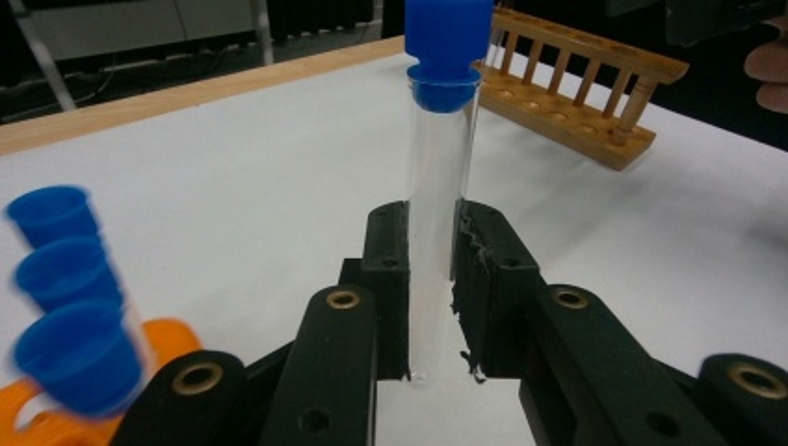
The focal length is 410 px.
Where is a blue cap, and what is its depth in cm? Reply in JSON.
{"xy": [75, 354], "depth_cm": 6.9}
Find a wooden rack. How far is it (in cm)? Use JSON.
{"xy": [606, 134], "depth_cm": 36.3}
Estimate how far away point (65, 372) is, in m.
0.07
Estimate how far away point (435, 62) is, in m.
0.06
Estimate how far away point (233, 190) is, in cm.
28.9
